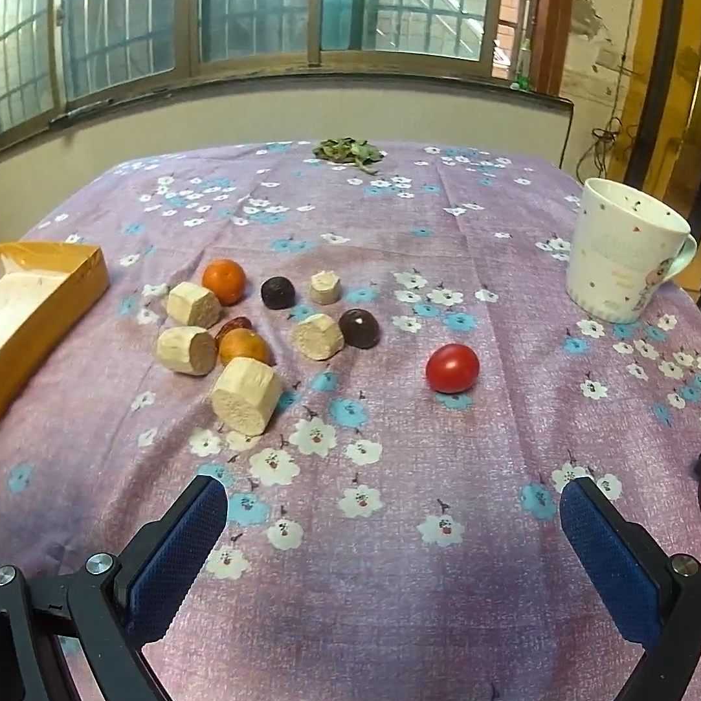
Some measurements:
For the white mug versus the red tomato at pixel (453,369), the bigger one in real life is the white mug.
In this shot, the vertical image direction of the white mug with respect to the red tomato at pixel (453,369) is up.
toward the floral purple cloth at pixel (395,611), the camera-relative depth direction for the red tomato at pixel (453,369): closer
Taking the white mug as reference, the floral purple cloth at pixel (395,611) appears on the left side in the photo.
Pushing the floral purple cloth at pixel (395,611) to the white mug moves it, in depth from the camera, farther
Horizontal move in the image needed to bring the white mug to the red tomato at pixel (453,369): left.
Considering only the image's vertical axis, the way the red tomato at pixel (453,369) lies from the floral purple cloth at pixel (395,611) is up.
